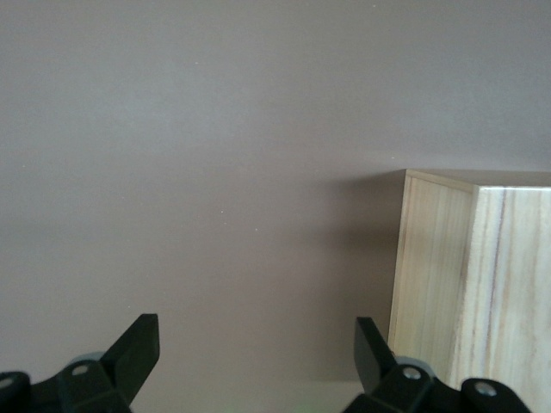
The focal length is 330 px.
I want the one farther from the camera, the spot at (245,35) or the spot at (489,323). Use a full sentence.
Comparing how far the spot at (245,35) and the spot at (489,323) are from the camera, the farther is the spot at (245,35).
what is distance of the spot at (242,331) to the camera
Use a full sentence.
The distance from the camera to the spot at (242,331) is 62.3 centimeters.
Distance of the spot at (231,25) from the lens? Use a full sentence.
From the viewpoint of this photo, the spot at (231,25) is 51.9 centimeters away.
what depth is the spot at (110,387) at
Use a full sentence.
From where the picture was taken, the spot at (110,387) is about 9.0 centimeters away.
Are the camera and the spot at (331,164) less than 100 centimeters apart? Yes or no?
yes
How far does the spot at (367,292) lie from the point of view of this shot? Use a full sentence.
The photo places the spot at (367,292) at a depth of 60.5 centimeters.
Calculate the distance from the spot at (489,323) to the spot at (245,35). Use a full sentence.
The straight-line distance between the spot at (489,323) and the spot at (245,35) is 52.1 centimeters.
